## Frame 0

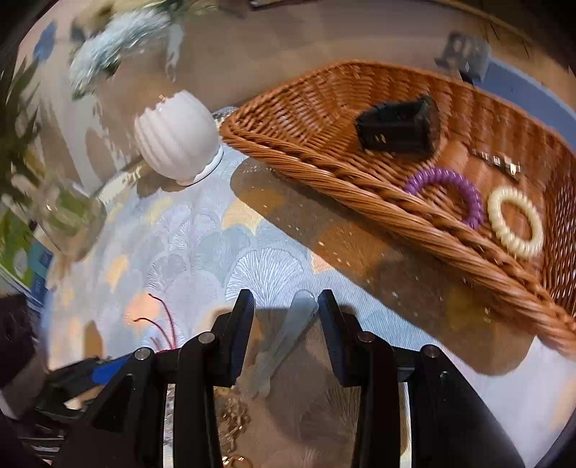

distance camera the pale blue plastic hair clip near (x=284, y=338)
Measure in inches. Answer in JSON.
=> {"value_in": 5}
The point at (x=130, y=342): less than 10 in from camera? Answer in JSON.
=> {"value": true}
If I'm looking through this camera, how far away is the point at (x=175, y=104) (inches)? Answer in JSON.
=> {"value_in": 7}
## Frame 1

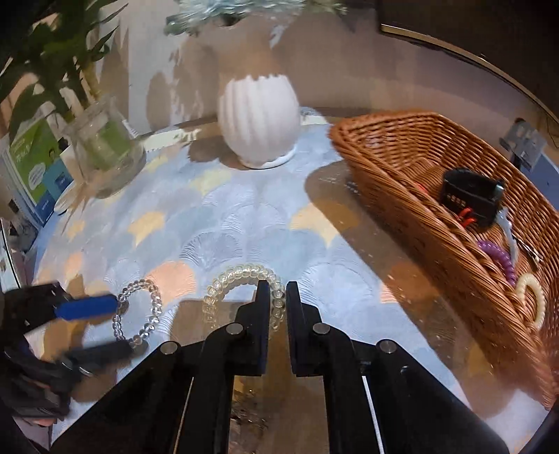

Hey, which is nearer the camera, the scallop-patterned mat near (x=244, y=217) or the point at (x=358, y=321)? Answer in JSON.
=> {"value": "point at (x=358, y=321)"}
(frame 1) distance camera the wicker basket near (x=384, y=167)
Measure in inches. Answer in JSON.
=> {"value_in": 5}
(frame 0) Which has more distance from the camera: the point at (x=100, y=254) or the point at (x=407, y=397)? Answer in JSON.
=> {"value": "point at (x=100, y=254)"}
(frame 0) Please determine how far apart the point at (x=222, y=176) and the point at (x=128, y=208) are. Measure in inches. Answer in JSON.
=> {"value_in": 7}
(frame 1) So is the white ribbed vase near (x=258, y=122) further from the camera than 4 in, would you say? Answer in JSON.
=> {"value": true}
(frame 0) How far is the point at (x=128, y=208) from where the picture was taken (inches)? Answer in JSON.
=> {"value_in": 11}
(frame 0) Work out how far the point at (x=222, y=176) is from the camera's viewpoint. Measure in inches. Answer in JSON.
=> {"value_in": 9}
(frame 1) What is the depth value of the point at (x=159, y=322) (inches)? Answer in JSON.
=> {"value_in": 6}
